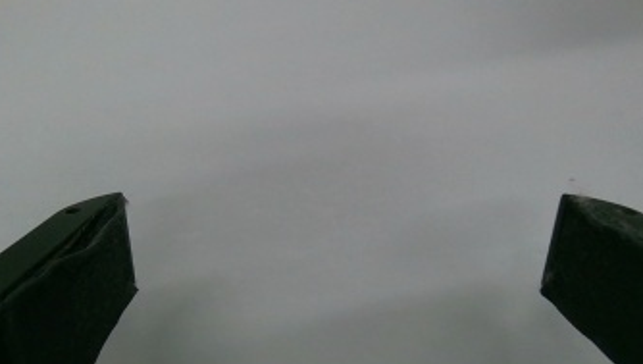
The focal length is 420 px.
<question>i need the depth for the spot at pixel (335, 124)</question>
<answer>145 millimetres</answer>
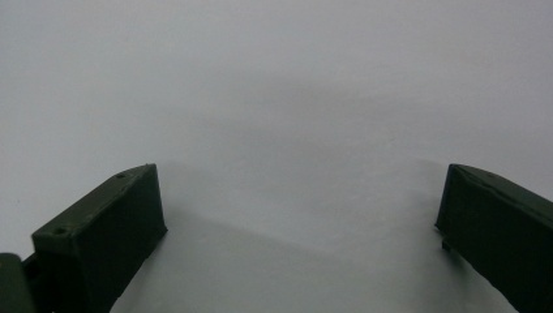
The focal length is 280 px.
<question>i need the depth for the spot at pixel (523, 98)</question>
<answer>123 millimetres</answer>
